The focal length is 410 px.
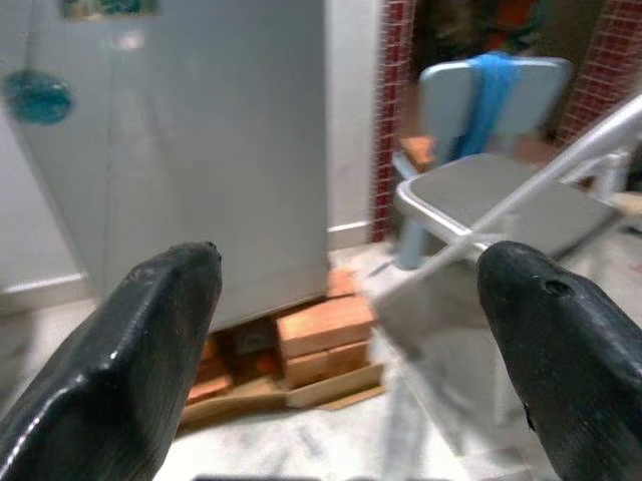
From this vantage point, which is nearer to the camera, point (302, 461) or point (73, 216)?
point (73, 216)

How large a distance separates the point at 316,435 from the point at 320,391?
8.9 cm

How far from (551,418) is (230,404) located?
2.971ft

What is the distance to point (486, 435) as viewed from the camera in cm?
86.2

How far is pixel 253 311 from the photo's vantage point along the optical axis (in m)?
0.84

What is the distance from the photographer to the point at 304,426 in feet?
2.91

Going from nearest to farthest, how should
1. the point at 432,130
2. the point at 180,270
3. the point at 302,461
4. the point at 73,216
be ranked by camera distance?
1. the point at 180,270
2. the point at 73,216
3. the point at 302,461
4. the point at 432,130

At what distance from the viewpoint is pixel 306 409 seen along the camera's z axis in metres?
0.92

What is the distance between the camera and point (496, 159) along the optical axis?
998 millimetres

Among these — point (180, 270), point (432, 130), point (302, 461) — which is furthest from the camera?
point (432, 130)

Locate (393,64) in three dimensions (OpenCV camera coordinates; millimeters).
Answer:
(187, -465, 1069)

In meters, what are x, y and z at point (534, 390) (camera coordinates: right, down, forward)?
(0.041, 0.029, 0.078)

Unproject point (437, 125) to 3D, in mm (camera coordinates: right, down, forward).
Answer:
(287, -289, 1016)

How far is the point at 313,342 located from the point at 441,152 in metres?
0.60

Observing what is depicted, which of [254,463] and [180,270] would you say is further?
[254,463]

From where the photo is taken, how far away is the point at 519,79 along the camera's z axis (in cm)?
94.5

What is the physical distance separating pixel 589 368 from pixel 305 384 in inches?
35.85

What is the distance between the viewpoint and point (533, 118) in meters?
1.03

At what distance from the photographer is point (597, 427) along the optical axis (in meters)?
0.06

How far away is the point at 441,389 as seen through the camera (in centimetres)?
94.6

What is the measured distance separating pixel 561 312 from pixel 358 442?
2.910ft

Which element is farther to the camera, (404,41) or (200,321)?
(404,41)

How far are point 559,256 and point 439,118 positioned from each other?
0.44 metres
